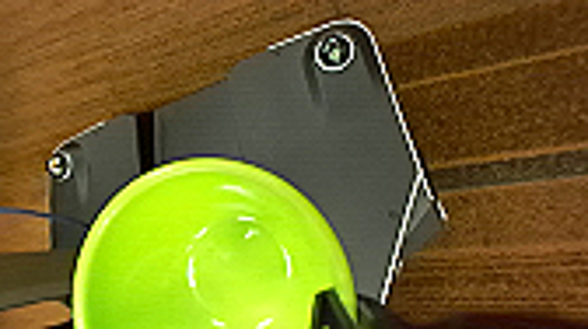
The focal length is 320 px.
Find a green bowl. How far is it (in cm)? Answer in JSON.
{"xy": [215, 250], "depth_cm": 16.7}
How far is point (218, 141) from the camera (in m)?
0.527
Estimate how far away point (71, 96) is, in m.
0.976
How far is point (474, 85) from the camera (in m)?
0.620
